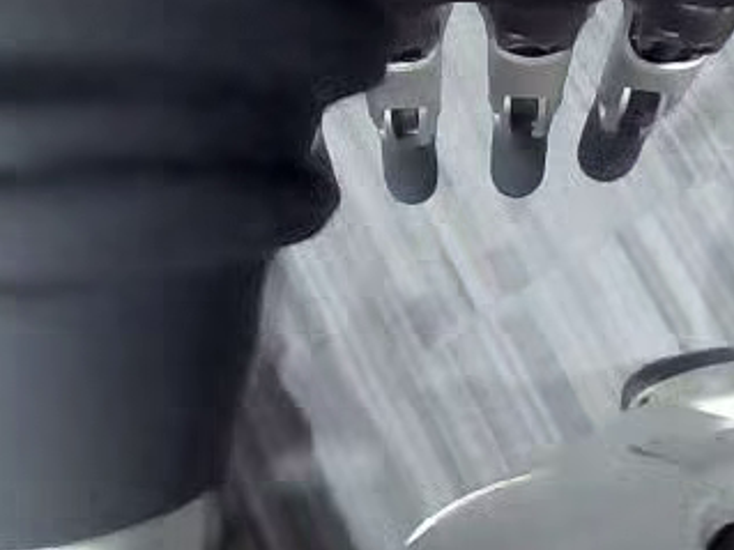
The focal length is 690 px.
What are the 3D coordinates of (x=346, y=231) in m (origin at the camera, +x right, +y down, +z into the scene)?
(-0.018, -0.043, 0.706)

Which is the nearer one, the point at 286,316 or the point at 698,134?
the point at 698,134

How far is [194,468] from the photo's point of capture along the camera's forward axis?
6.3 centimetres

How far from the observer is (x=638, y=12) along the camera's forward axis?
11.5cm

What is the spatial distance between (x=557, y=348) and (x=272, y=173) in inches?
22.44

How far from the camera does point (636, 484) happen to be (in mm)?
123

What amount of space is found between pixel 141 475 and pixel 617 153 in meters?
0.149

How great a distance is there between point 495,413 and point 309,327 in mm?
214

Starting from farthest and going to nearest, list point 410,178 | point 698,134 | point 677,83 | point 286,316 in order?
point 286,316 > point 698,134 > point 410,178 > point 677,83

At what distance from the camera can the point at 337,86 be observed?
63mm

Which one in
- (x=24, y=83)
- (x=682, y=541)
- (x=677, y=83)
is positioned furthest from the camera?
(x=677, y=83)

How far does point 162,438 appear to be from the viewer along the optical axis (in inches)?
2.36

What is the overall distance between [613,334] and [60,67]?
0.578 meters

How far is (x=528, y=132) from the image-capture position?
180mm

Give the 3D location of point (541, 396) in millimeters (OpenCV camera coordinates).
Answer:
(157, 109, 599)

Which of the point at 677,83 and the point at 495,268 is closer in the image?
the point at 677,83

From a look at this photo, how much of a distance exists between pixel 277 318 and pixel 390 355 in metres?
0.137

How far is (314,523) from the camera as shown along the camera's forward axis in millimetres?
697

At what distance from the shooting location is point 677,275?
0.555 meters

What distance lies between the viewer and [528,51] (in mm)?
137

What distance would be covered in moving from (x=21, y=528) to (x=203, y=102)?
0.119 ft

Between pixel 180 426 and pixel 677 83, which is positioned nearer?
pixel 180 426

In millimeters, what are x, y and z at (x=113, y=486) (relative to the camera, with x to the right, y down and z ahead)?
(-21, 17, 58)
